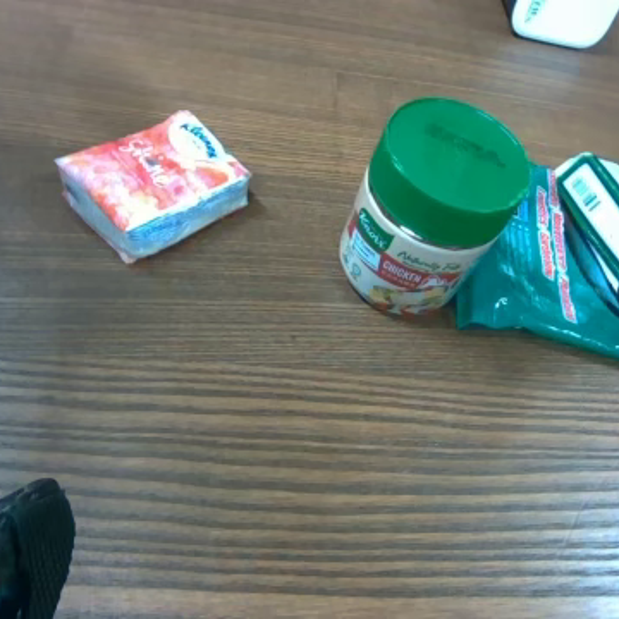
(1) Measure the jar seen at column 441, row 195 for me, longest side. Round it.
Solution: That's around 4 inches.
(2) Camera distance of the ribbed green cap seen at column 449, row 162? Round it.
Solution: Roughly 9 inches from the viewpoint.
